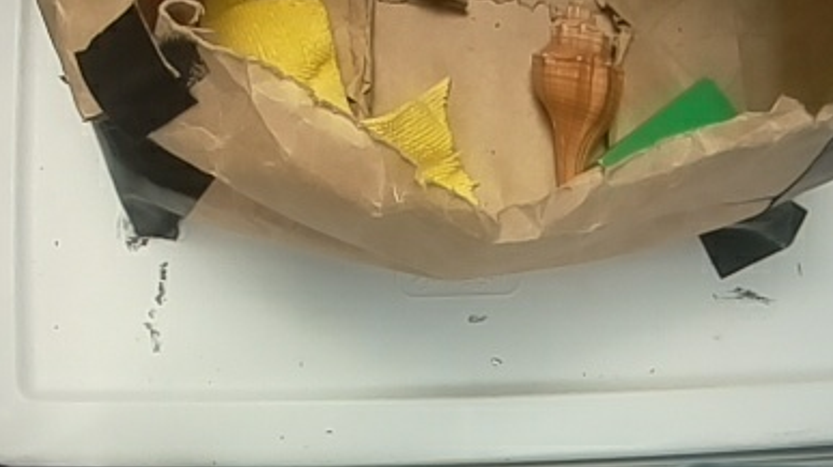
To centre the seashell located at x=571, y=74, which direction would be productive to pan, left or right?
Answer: right
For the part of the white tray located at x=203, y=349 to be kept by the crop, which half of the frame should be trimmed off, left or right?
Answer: right
